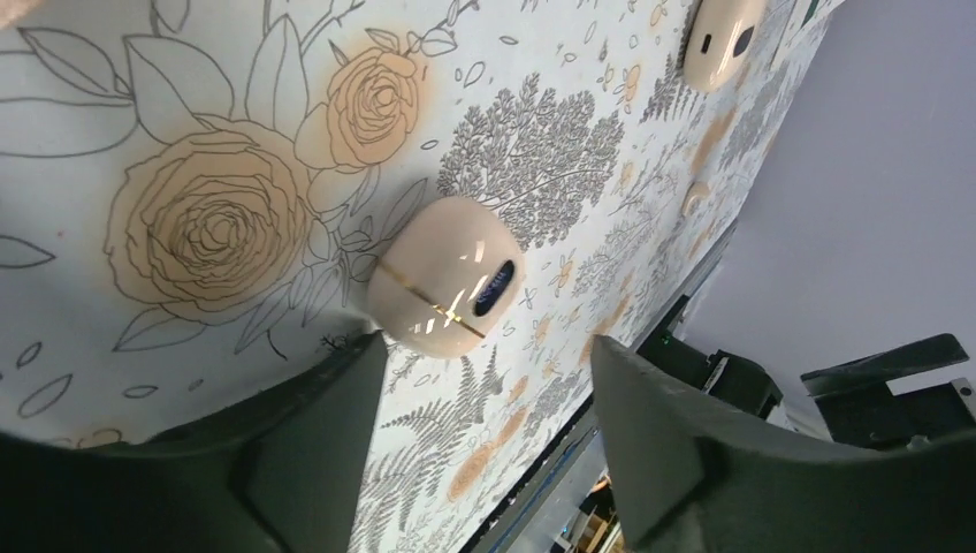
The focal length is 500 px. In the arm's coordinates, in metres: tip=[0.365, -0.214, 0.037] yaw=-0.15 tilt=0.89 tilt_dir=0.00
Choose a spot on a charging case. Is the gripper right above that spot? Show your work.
Charging case: at (445, 282)
Where the gripper would land: (478, 341)
Gap right in the picture: about -0.010 m
Gap up in the picture: about 0.030 m
Picture right, in the arm's axes = (cos(yaw), sin(yaw)) = (cos(-0.15), sin(-0.15)) = (0.989, -0.149)
Picture up, in the arm's axes = (-sin(yaw), cos(yaw)) = (0.149, 0.989)
Move = gap right * picture right + gap up * picture up = -0.010 * (0.989, -0.149) + 0.030 * (0.149, 0.989) = (-0.005, 0.031) m
Target = tip + move = (0.365, -0.214) + (-0.005, 0.031) = (0.360, -0.183) m
Distance to move = sqrt((-0.005)^2 + 0.031^2) = 0.031 m
Lined up (within 0.02 m)? 0.031 >= 0.02, so no
